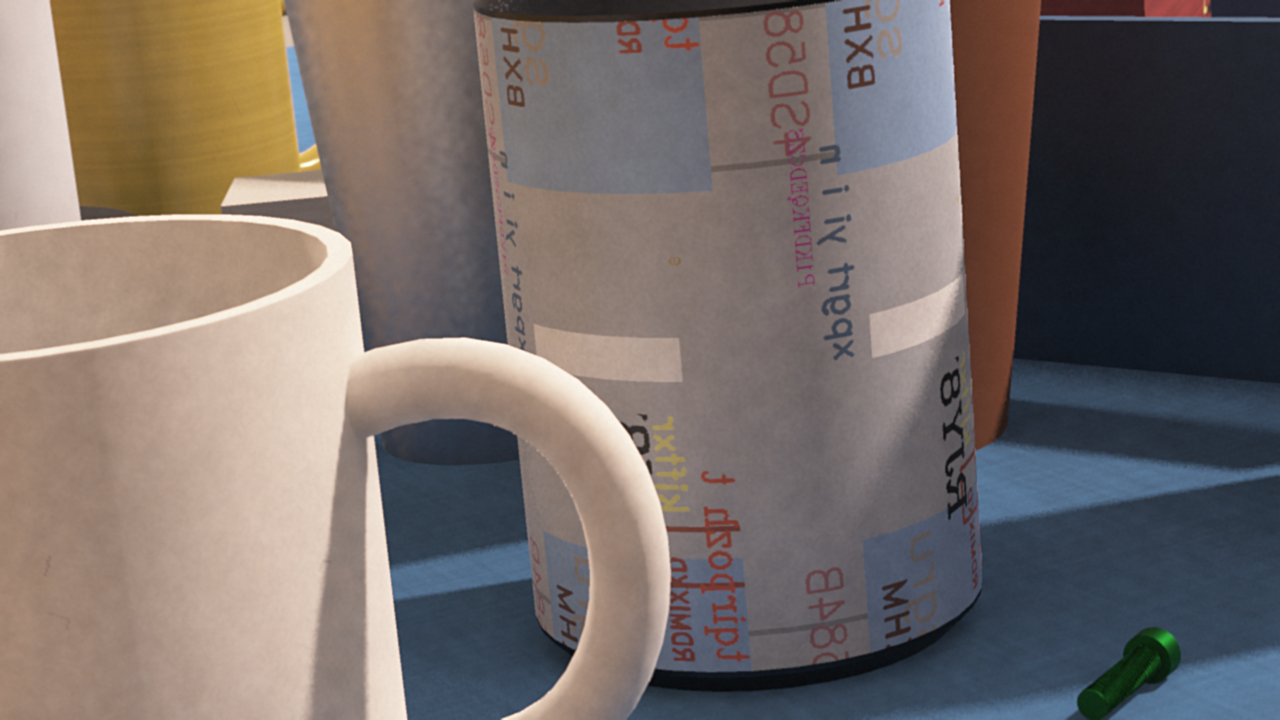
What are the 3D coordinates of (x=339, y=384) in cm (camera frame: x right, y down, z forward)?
(-3.6, 0.3, 32.1)

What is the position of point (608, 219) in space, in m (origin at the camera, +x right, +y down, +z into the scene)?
(-0.005, -0.021, 0.392)

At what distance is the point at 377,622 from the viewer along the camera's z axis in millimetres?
332

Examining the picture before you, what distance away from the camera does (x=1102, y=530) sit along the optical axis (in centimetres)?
46.8

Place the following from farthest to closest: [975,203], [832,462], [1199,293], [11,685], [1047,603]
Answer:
1. [1199,293]
2. [975,203]
3. [1047,603]
4. [832,462]
5. [11,685]

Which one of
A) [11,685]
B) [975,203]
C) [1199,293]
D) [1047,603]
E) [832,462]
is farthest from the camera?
[1199,293]

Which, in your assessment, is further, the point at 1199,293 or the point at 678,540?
the point at 1199,293

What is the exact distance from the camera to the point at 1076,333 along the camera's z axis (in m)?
0.57

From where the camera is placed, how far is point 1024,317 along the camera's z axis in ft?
1.90

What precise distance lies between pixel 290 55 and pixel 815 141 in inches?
32.39

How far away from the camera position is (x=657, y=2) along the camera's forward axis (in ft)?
1.25

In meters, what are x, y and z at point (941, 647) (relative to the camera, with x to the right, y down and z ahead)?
(0.048, 0.046, 0.421)

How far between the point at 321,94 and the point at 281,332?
8.84 inches

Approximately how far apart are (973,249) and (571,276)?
0.13m

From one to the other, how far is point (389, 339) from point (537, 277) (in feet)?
0.45

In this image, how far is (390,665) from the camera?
0.34 metres

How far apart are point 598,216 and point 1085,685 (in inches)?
4.02

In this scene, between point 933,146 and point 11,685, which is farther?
point 933,146

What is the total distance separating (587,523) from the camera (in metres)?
0.33

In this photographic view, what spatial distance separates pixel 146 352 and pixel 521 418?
0.05m

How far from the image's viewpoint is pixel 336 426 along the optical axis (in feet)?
1.05

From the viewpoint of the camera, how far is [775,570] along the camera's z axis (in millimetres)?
400

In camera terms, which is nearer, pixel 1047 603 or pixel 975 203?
pixel 1047 603
